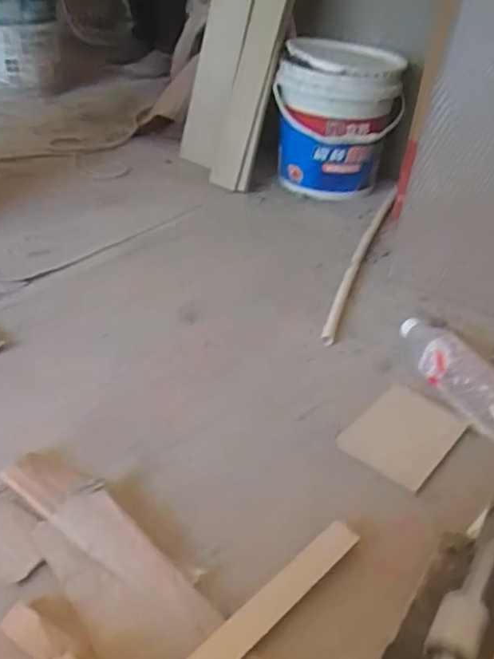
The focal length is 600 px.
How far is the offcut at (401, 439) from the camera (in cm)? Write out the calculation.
Edges: (366, 409), (440, 463)
True span ≈ 11.5 cm
Span in the image = sqrt((440 - 366)^2 + (463 - 409)^2) = 92 px
Depth = focal length * true span / span in the image = 600 * 11.5 / 92 = 75.0 cm
